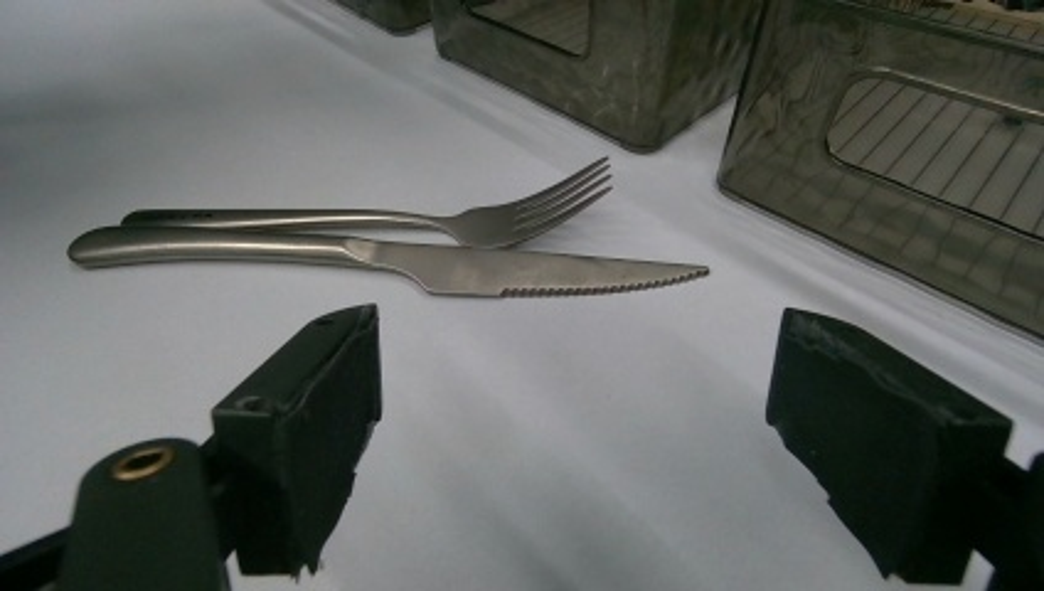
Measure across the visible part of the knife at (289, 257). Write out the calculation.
Actual size ≈ 21.5 cm
Opposite edges: (75, 241), (662, 286)
Size in pixels = sqrt((662 - 75)^2 + (286 - 241)^2) = 589 px
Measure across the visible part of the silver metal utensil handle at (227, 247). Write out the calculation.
Actual size ≈ 10.3 cm
Opposite edges: (70, 247), (343, 247)
Size in pixels = 343 - 70 = 273 px
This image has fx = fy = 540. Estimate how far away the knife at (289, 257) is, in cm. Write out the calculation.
Distance = focal length * actual size / size in pixels = 540 * 21.5 / 589 = 19.7 cm
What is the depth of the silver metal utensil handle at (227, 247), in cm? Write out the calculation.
Distance = focal length * actual size / size in pixels = 540 * 10.3 / 273 = 20.4 cm
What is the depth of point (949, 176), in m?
0.211
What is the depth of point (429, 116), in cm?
25.8
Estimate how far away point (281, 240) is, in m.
0.197
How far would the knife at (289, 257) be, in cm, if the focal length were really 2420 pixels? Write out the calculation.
Distance = focal length * actual size / size in pixels = 2420 * 21.5 / 589 = 88.3 cm
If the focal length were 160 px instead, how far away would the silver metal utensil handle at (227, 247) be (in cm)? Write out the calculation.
Distance = focal length * actual size / size in pixels = 160 * 10.3 / 273 = 6.0 cm
